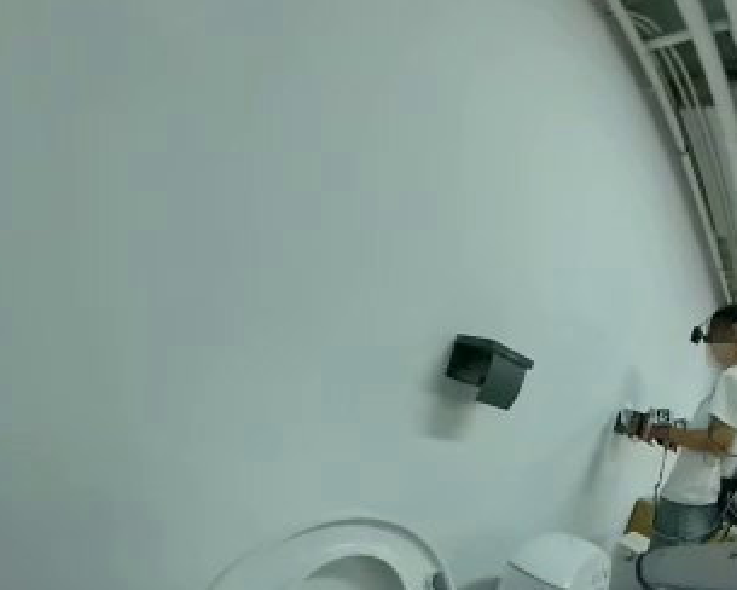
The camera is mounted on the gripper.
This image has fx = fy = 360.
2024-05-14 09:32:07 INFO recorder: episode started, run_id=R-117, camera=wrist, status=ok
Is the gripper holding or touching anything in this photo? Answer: No, nothing that can be seen
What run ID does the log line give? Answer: R-117
Need to know if the spot at (177, 470) is further from the camera than the spot at (358, 305). Return JSON. Answer: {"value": false}
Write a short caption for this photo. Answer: Dark holder on a pale wall above a toilet
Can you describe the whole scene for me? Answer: A large, pale wall fills most of the view, with a dark holder with a curved cover mounted on it. Part of a white toilet is at the bottom, with another white object to its right. At the right edge, a person in a white T-shirt wears a device on their head and holds some equipment, and pipes run along the ceiling above.
Let me know the depth of the spot seen at (310, 569). Give it in centimeters. Return JSON. Answer: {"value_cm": 28.3}
Kindly provide the distance between the spot seen at (310, 569) and the spot at (581, 479). Give it in centimeters. Return JSON. Answer: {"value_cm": 139.5}
